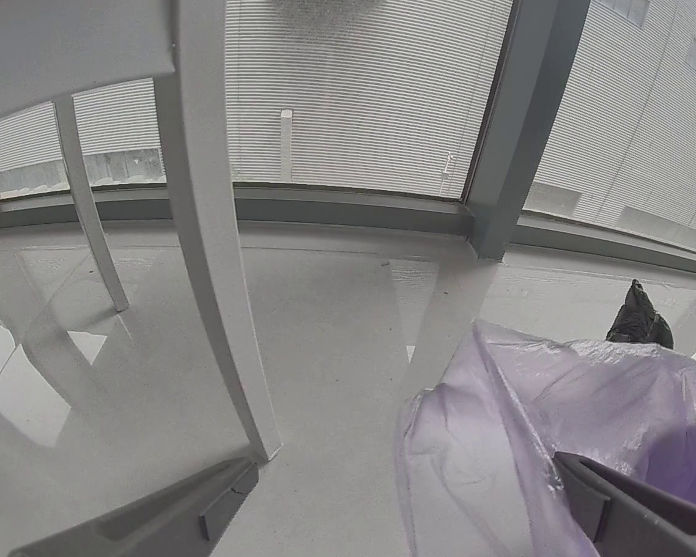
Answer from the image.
Note to self: check how much farther pixel 439,189 is from the camera than pixel 269,25. (in centimeters) Answer in a sentence. From the camera, pixel 439,189 is more distant than pixel 269,25 by 21.5 centimeters.
Tell me the distance from the viewpoint to pixel 671,320. (in centimeters) Answer in a sentence. From the viewpoint of this photo, pixel 671,320 is 55.4 centimeters away.
How far into the scene is pixel 346,185, counting from the camera in centimeters? Answer in a sentence. By my estimate, pixel 346,185 is 75.1 centimeters from the camera.
